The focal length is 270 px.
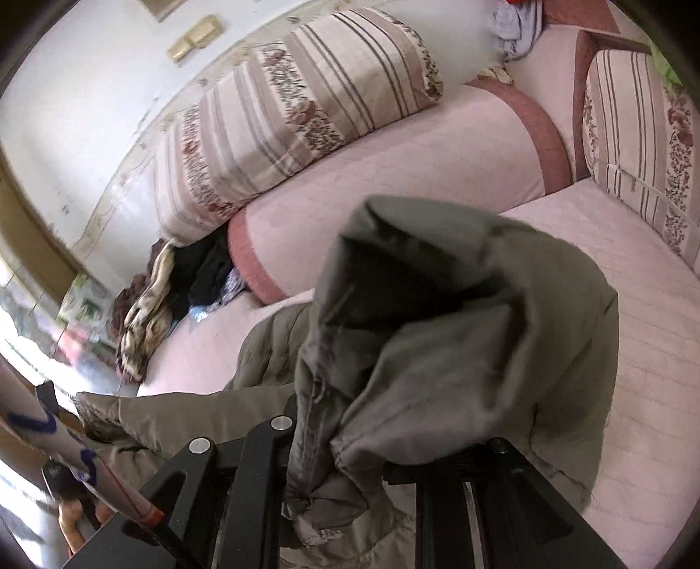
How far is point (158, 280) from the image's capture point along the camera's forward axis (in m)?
0.685

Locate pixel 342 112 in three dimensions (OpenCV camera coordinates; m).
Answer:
(-0.007, -0.349, 0.409)

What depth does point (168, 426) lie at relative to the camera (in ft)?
0.471

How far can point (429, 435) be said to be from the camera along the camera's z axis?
0.167ft

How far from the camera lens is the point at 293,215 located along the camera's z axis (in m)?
0.523

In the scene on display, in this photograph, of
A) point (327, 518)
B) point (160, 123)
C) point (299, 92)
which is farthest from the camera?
point (160, 123)

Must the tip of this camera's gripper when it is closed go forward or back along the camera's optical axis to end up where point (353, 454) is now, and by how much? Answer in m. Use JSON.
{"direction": "back", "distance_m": 0.070}

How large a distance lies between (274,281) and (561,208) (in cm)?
63.5

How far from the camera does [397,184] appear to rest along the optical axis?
457 mm

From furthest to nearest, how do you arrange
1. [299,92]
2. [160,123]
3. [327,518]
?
[160,123]
[299,92]
[327,518]

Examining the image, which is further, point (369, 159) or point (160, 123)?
point (160, 123)

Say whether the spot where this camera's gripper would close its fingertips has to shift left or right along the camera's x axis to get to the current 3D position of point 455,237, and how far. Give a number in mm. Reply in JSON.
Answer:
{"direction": "right", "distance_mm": 22}

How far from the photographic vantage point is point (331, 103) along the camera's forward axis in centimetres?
39.0

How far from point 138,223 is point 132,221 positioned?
32 millimetres

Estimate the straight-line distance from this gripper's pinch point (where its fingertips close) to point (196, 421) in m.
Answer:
0.110

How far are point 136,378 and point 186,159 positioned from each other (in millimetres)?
680

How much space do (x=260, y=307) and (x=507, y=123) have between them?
2.288 ft

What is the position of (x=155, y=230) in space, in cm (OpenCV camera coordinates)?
(-72.1, -26.8, 80.4)

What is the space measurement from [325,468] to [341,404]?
0.020 m

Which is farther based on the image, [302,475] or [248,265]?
[248,265]

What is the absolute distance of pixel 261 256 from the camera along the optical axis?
22.42 inches

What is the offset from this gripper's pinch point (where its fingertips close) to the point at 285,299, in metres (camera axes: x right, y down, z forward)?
(-0.142, -0.041, 0.486)

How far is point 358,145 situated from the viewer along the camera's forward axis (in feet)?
1.557

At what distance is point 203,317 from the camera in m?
0.693

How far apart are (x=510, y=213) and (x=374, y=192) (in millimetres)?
274

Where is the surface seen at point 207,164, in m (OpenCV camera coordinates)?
(-0.309, -0.305, 0.485)

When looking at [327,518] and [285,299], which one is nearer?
[327,518]
